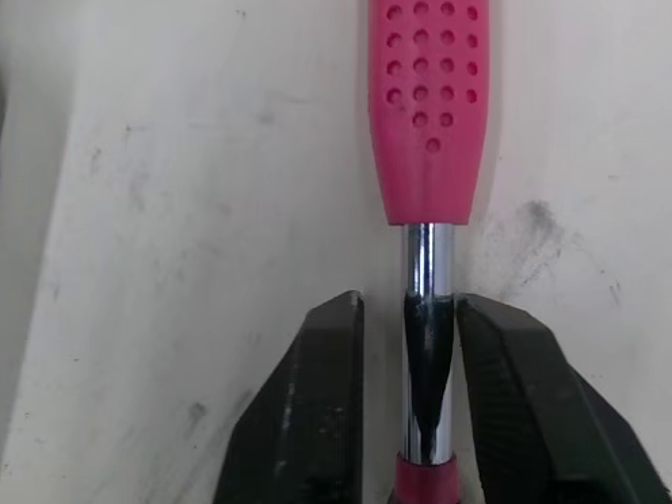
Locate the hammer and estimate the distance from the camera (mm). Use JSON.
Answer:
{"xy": [428, 73], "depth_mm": 91}

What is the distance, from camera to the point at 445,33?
9.3 centimetres

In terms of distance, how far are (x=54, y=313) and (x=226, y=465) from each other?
0.230 feet

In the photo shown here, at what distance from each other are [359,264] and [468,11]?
50mm

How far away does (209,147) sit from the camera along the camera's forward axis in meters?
0.110

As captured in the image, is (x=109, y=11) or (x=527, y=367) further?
(x=109, y=11)

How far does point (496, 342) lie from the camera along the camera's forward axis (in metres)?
0.075

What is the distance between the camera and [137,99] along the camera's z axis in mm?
111

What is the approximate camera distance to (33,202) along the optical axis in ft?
0.371

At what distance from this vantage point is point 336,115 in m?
0.106

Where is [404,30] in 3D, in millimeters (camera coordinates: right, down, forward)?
(12, -38, 92)

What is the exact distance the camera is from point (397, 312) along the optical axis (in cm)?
10.4

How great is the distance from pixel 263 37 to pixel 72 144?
4.5cm

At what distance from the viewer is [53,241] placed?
113 mm

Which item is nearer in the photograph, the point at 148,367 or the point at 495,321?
the point at 495,321

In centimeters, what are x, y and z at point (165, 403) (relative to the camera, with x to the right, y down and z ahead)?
(-3.5, 3.1, 11.1)

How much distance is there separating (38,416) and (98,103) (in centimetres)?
6.6
